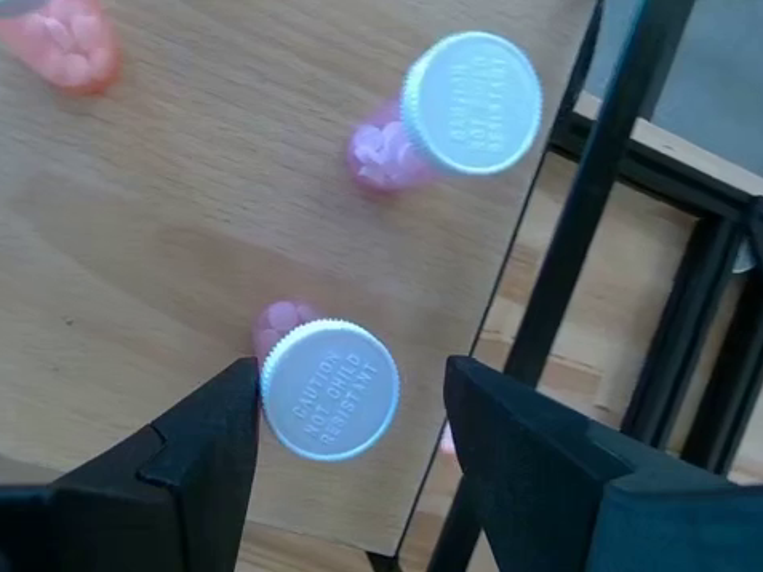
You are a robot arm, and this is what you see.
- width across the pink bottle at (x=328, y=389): 0.026m
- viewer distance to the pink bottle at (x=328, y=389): 0.096m
